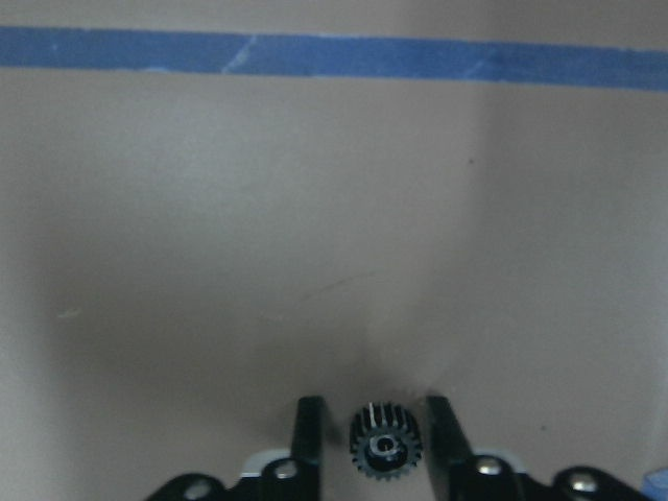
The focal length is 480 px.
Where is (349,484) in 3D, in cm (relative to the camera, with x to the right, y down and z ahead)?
(0.3, 5.1, 10.7)

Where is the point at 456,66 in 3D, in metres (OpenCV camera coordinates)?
(0.031, -0.048, 0.126)

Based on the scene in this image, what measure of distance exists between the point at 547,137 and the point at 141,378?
0.14 metres

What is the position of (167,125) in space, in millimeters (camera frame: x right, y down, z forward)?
(-45, -34, 129)

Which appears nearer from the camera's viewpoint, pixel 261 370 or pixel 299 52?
pixel 299 52

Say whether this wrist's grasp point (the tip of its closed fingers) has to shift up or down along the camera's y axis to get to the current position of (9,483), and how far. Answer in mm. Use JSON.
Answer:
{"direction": "down", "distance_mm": 19}

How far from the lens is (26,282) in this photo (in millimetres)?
141

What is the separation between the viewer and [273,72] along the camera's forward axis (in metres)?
0.13

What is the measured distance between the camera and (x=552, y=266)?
0.14m

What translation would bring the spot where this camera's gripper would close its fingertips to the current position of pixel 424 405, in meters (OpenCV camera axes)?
(0.015, -0.009, -0.008)

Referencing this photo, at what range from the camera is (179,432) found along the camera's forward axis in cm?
15.5

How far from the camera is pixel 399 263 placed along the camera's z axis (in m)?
0.14

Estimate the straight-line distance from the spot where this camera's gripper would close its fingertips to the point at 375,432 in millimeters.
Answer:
29

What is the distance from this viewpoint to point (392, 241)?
0.14m

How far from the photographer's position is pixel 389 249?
13.9 cm

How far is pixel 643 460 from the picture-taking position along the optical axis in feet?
0.52

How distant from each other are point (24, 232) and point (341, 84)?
3.86 inches

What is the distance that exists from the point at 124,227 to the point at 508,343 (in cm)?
11.8

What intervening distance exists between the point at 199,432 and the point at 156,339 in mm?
34

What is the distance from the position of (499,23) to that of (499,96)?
1.8 cm

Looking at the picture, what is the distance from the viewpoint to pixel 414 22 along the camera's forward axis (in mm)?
123

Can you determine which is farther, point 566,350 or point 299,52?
point 566,350

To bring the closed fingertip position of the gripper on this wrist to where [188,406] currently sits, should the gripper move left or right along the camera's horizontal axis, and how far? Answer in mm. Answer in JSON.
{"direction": "left", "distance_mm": 59}
